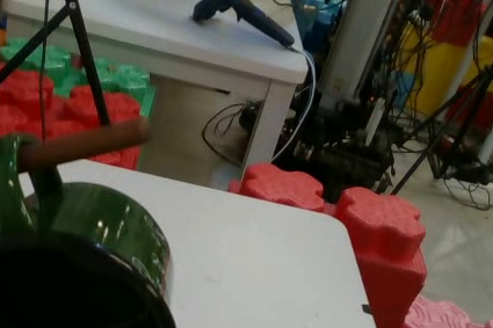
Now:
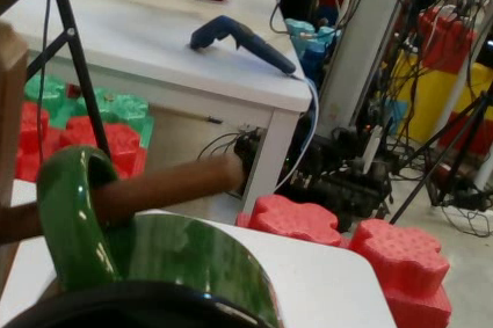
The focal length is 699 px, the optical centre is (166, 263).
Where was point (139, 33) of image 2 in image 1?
[144, 4]
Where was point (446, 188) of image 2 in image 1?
[448, 160]
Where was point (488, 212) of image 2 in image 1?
[490, 185]
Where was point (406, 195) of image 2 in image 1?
[408, 167]
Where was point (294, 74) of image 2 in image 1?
[292, 47]
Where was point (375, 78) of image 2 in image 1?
[379, 50]
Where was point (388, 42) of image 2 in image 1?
[392, 14]
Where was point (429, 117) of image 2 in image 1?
[437, 90]
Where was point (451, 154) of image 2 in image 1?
[455, 127]
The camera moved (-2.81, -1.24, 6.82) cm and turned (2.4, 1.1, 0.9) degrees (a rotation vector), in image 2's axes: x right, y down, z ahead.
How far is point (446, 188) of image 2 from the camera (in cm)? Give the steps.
In image 1: (448, 160)
Lens distortion: small
Without the rotation = (448, 160) rotated by (-2.4, -1.1, -0.9) degrees = (430, 186)
Shift in x = 430 - 446 = -16 px
Pixels from centre = 430 - 166 = 264 px
Depth = (focal length * move right - pixels from centre * move ahead) / shift = (699 * (-2.81) - 264 * 6.82) / (-16) = (-1964.19 - 1800.48) / (-16) = -3764.67 / (-16) = 235.3 cm
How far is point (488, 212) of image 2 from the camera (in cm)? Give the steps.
In image 1: (490, 185)
Lens distortion: small
Without the rotation = (490, 185) rotated by (-2.4, -1.1, -0.9) degrees = (472, 210)
Shift in x = 472 - 488 = -16 px
Pixels from centre = 472 - 166 = 306 px
Depth = (focal length * move right - pixels from centre * move ahead) / shift = (699 * (-2.81) - 306 * 6.82) / (-16) = (-1964.19 - 2086.92) / (-16) = -4051.11 / (-16) = 253.2 cm
